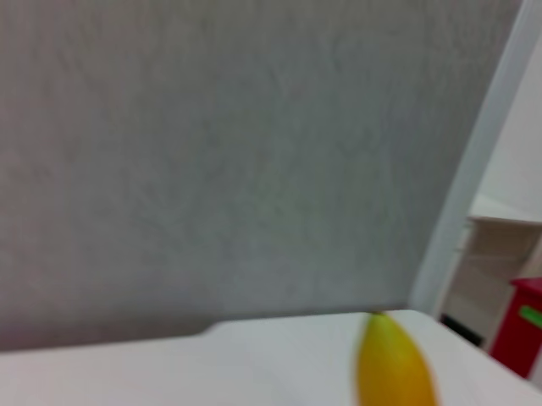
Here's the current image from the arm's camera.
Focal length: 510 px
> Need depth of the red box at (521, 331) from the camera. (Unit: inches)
Approx. 55.0 inches.
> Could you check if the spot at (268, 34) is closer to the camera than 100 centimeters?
Yes.
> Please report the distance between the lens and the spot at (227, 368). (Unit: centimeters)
Approx. 51.8 centimeters.
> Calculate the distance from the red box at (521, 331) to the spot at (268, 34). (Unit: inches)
Approx. 48.5 inches.
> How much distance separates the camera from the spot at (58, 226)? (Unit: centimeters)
Approx. 46.4 centimeters.
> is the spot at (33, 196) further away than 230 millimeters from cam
Yes.
